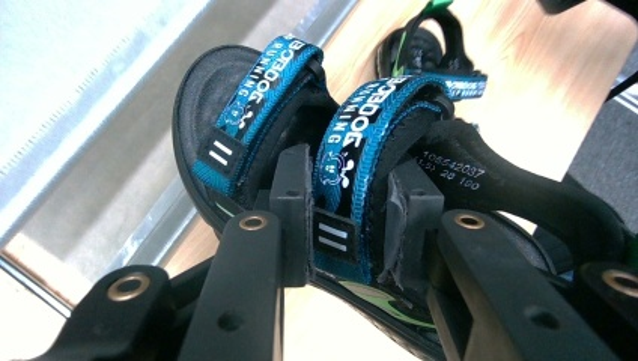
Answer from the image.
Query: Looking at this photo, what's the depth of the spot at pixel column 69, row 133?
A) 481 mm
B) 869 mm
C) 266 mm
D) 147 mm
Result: D) 147 mm
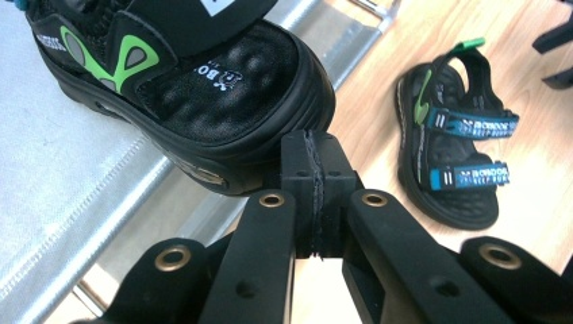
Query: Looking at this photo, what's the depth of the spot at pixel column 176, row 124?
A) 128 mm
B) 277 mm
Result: A) 128 mm
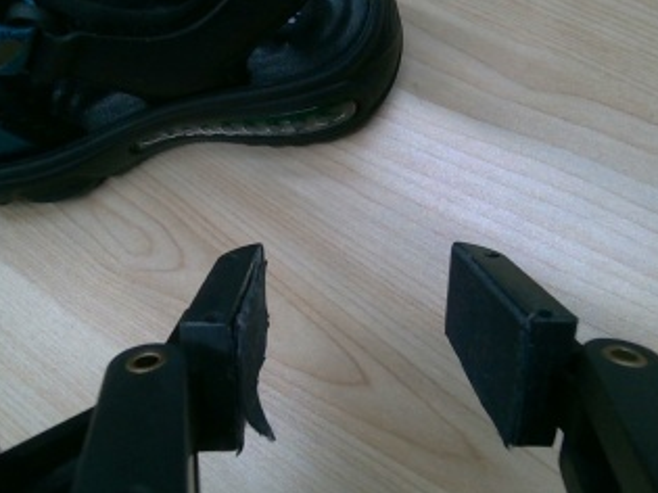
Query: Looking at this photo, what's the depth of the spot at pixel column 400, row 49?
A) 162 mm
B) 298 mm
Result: A) 162 mm
